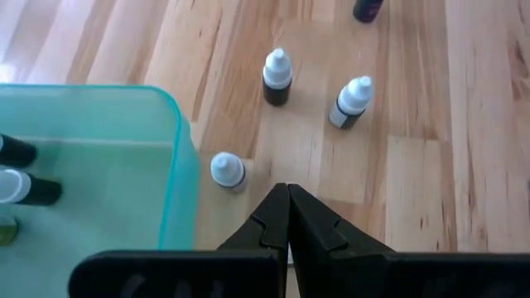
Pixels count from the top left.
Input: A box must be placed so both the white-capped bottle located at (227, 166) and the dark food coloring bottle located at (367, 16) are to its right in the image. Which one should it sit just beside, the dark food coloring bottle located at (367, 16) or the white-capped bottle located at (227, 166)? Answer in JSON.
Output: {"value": "the white-capped bottle"}
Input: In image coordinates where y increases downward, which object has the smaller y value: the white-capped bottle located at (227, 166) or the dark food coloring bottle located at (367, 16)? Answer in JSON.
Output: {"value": "the dark food coloring bottle"}
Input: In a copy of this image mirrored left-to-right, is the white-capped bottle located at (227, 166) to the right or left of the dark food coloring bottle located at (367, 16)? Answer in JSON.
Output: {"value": "right"}
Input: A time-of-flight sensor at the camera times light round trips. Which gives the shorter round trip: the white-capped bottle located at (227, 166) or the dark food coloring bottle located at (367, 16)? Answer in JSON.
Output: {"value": "the white-capped bottle"}
